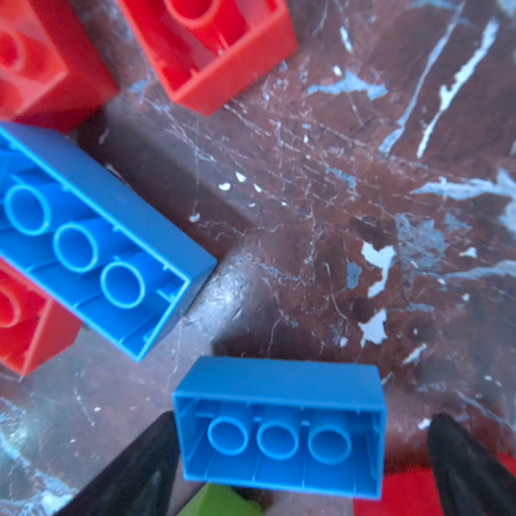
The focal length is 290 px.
According to the wrist camera, the upside-down blue brick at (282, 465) sits relative to the claw's center line at 11 mm down.
In the left-right direction, the upside-down blue brick is displaced from the claw by 5 mm to the left.
The camera sees the upside-down blue brick at a depth of 94 mm.
